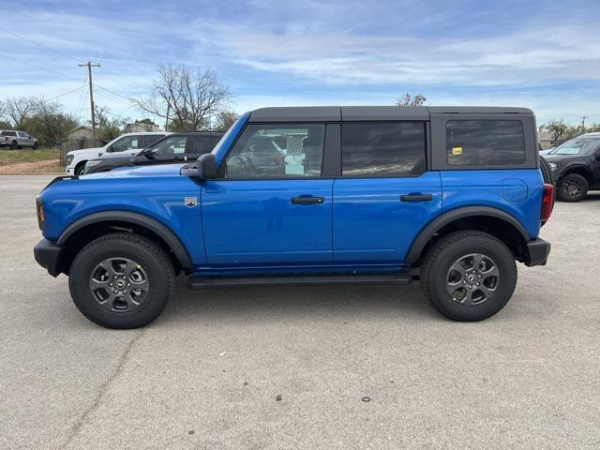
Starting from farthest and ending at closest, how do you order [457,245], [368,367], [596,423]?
[457,245] > [368,367] > [596,423]

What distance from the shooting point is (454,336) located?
3.67m

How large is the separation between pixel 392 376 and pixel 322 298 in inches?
60.9

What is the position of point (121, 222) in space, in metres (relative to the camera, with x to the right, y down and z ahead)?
(-1.51, -0.02, 3.86)

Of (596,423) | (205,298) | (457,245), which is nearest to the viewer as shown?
(596,423)

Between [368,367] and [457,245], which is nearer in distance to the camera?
[368,367]

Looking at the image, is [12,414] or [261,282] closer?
[12,414]

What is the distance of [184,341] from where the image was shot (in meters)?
3.62

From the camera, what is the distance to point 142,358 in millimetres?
3348

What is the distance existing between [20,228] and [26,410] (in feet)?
21.0

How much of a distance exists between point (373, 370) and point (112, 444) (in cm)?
167

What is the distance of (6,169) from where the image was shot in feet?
79.5

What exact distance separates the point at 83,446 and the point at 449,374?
7.38 feet

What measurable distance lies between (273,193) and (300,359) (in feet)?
4.27

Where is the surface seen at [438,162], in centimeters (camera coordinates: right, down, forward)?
(115, -52, 381)

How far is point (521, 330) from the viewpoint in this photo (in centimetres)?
378

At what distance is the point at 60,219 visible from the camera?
12.1 ft

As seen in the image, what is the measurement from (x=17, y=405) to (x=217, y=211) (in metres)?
1.84

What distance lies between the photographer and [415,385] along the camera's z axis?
295 cm

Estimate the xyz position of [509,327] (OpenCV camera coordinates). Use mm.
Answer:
(1756, 860, 3838)

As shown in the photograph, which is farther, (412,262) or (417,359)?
(412,262)

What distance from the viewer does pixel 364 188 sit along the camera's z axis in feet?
12.2

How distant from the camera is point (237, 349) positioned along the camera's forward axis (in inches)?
137
